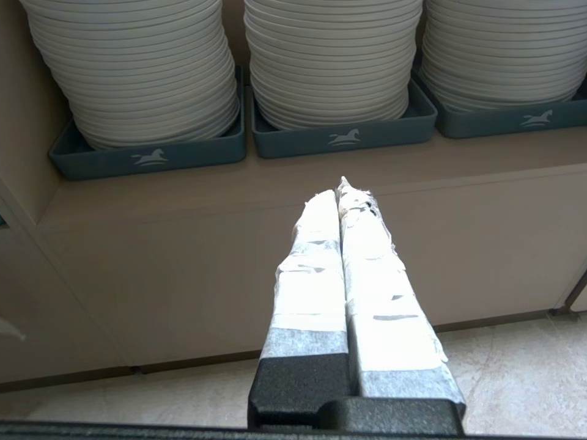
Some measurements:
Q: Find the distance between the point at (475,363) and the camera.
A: 712 millimeters
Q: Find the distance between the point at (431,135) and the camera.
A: 550 millimeters
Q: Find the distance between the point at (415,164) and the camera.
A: 508 millimeters
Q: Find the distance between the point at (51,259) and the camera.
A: 515 millimeters
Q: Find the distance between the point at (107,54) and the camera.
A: 453 millimeters
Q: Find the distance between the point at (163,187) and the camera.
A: 512 millimeters
